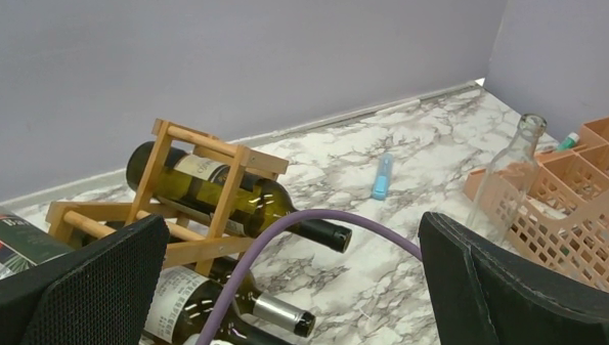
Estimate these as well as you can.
- Tell me the distance between the surface at (508,167) and the surface at (312,339).
- Looks like 33.3cm.
- What is the distance between the camera and the surface at (448,169)?
- It's about 83.3cm away.
- Depth comparison between the surface at (508,167) and the surface at (5,218): which is farther?
- Farther: the surface at (508,167)
- Estimate how far the surface at (5,218) lies from the surface at (409,305) in the physical scene.
- The distance is about 48.6cm.
- Give me the difference in range between the surface at (409,305) and the surface at (426,236), the first being farther.
- The surface at (409,305) is farther by 47.0cm.
- From the camera, how far is the surface at (312,339)?
- Maybe 57.6cm.
- So how far is the surface at (448,169) from the surface at (426,236)?
- About 72.8cm.
- Please report the distance between the lens and the surface at (149,200).
- It's 53.2cm away.
